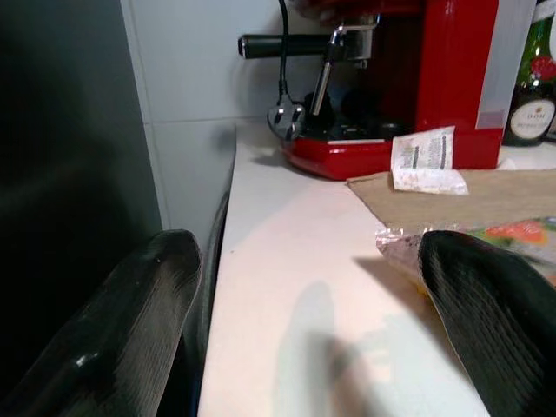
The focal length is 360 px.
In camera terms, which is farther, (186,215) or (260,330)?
(186,215)

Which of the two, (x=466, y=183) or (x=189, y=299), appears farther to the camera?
(x=466, y=183)

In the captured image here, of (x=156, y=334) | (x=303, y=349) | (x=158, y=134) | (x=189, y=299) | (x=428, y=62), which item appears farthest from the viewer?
(x=158, y=134)

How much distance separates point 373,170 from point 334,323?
0.252 meters

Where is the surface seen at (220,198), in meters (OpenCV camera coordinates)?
(-0.115, -0.015, 0.661)

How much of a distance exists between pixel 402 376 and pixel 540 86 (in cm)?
53.0

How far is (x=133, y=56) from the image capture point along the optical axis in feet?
1.791

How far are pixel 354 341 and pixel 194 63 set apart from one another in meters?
0.524

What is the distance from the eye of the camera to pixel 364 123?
1.462 ft

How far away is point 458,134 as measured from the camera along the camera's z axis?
1.285 feet

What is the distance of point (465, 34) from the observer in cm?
35.6

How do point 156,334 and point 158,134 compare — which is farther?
point 158,134

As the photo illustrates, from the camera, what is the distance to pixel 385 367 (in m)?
0.148

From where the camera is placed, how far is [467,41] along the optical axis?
35.9 cm

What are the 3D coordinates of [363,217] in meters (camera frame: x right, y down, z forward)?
(0.069, 0.009, 0.299)

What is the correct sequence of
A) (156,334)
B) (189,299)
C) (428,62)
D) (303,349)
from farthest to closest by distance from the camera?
(428,62) → (303,349) → (189,299) → (156,334)

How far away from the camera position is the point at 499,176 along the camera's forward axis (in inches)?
15.37

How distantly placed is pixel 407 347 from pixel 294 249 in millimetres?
107

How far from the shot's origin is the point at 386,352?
6.13 inches

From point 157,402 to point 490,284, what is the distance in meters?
0.072

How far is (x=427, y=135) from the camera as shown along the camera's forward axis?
15.05 inches

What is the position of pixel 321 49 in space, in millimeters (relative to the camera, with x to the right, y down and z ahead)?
(49, -197, 440)

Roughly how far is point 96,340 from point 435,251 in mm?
79
